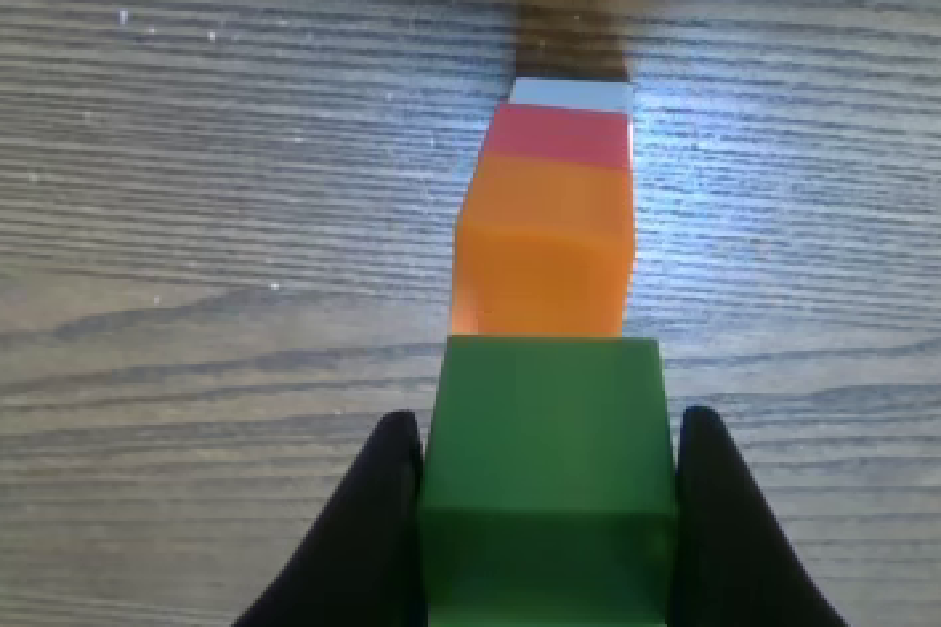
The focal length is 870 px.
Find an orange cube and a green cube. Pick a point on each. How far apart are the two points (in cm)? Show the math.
Orange cube: at (543, 251), depth ~ 12.6 cm
Green cube: at (543, 484), depth ~ 8.5 cm
Offset across the image ~ 2.0 cm
Depth offset = 12.6 - 8.5 = 4.1 cm
Straight-line distance = sqrt(offset across the image**2 + depth offset**2) = sqrt(2.0**2 + 4.1**2) = 4.6 cm
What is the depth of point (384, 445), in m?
0.09
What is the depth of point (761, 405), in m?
0.23
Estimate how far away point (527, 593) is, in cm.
8.5
